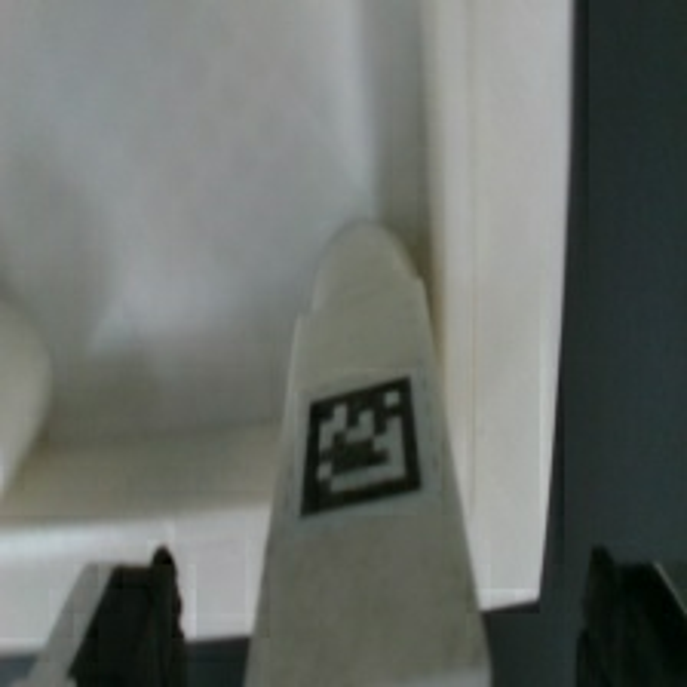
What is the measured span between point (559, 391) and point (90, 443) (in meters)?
0.153

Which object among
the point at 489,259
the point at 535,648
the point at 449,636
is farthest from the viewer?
the point at 535,648

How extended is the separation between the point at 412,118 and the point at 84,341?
10.6 cm

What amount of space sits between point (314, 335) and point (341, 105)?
0.041 metres

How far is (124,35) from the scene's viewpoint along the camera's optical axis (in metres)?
0.127

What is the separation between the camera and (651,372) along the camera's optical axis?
0.157m

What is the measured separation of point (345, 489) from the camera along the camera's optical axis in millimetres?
84

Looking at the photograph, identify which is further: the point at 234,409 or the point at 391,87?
the point at 234,409

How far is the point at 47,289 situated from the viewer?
0.146 m

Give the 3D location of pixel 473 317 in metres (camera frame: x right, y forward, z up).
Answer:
(0.031, 0.120, 0.003)

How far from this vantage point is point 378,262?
12.7 cm

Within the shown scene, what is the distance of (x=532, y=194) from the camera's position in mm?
112

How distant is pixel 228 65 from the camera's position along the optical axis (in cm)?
13.0

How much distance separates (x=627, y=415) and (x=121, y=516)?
160 millimetres

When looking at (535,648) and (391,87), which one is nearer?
(391,87)

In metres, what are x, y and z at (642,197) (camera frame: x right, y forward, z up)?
(0.086, 0.142, 0.023)

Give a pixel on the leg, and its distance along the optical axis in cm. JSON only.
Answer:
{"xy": [369, 461], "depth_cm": 8.7}

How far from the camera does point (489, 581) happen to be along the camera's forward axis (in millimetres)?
142
